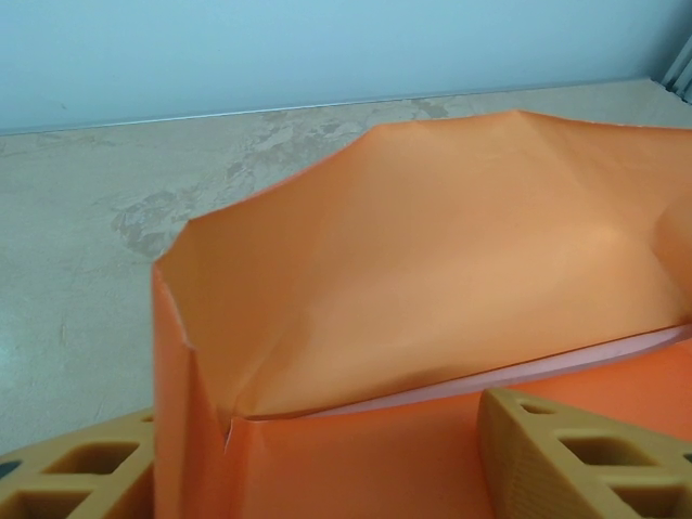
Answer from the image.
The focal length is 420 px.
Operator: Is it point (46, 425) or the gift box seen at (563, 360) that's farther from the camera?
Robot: Point (46, 425).
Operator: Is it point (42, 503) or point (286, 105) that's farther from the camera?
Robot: Point (286, 105).
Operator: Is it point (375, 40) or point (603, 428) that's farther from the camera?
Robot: Point (375, 40).
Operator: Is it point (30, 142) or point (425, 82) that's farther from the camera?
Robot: Point (425, 82).
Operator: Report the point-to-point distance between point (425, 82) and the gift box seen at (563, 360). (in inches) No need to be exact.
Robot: Approximately 21 inches.
